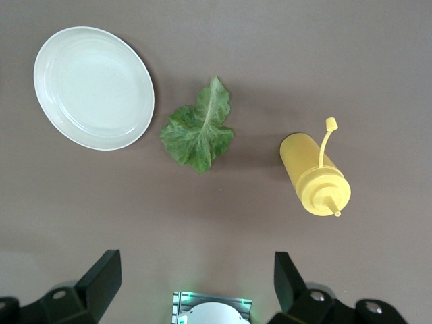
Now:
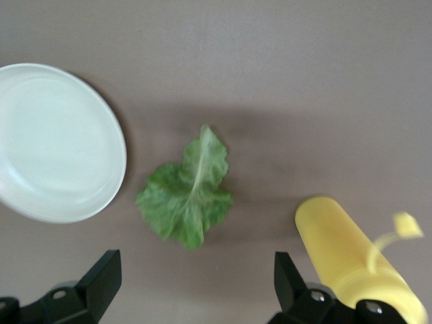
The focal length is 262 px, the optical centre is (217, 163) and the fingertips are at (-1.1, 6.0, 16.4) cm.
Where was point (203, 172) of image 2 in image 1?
[212, 111]
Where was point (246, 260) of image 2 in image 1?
[242, 183]
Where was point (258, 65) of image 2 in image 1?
[253, 29]
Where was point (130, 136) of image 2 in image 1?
[157, 84]
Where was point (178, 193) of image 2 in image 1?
[192, 128]
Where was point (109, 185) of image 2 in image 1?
[140, 123]
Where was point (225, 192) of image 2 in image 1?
[227, 128]
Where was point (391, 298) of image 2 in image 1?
[329, 180]
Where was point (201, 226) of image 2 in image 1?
[209, 154]
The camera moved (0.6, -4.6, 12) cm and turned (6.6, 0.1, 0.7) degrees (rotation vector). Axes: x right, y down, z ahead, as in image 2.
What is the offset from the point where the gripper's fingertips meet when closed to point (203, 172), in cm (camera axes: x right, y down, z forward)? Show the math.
Match in image 1: (212, 111)
Lens distortion: small
With the camera's turn undone = (212, 111) rotated by (-6.6, -0.1, -0.7) degrees = (211, 142)
Disparity in y = 142 - 172 = -30 px
Pixels from centre = 142 - 163 = -21 px
Depth = (focal length * move down - pixels from centre * move ahead) / disparity = (262 * (-4.6) - (-21) * 12) / (-30) = (-1205.2 - (-252)) / (-30) = -953.2 / (-30) = 31.8 cm
Right of the camera = (x - centre x) * depth / focal length = (203 - 217) * 31.8 / 262 = -1.7 cm
Down from the camera = (y - centre y) * depth / focal length = (172 - 163) * 31.8 / 262 = 1.1 cm
Offset = (right, down, depth) - fingertips = (-1.7, 1.1, 31.8) - (-1.1, 6.0, 16.4) = (-0.6, -4.9, 15.4) cm
Between the fingers? no
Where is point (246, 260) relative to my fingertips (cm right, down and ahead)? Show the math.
Match in image 1: (242, 183)
Lens distortion: small
With the camera's turn undone = (242, 183) rotated by (-6.6, -0.1, -0.7) degrees = (242, 213)
Disparity in y = 213 - 260 = -47 px
Pixels from centre = 213 - 163 = 50 px
Depth = (focal length * move down - pixels from centre * move ahead) / disparity = (262 * (-4.6) - 50 * 12) / (-47) = (-1205.2 - 600) / (-47) = -1805.2 / (-47) = 38.4 cm
Right of the camera ~ 4.2 cm
Down from the camera ~ 14.5 cm
Offset = (right, down, depth) - fingertips = (4.2, 14.5, 38.4) - (-1.1, 6.0, 16.4) = (5.3, 8.5, 22.0) cm
Between the fingers? no
